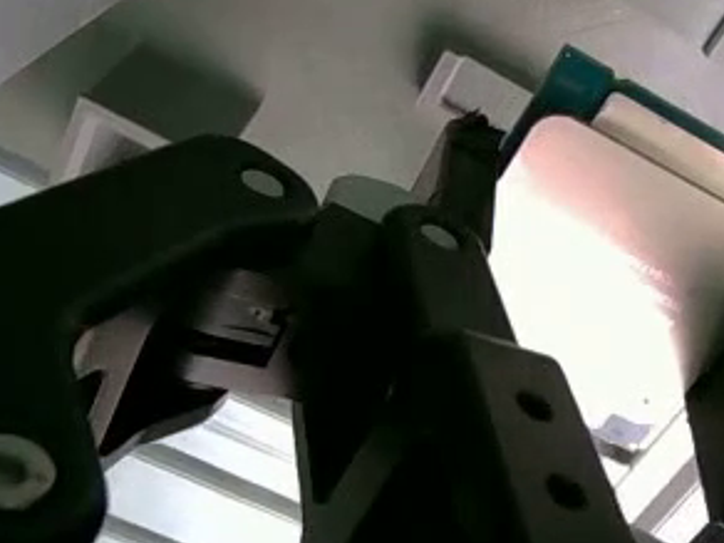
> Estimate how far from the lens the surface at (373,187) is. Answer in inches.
The depth is 5.3 in.
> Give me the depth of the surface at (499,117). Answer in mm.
Around 244 mm.
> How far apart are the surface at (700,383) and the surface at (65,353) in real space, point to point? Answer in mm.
My estimate is 102 mm.
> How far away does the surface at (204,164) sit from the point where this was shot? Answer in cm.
11.4 cm.
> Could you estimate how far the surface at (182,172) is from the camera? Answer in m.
Approximately 0.111 m.
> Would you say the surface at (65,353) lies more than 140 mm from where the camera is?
nope
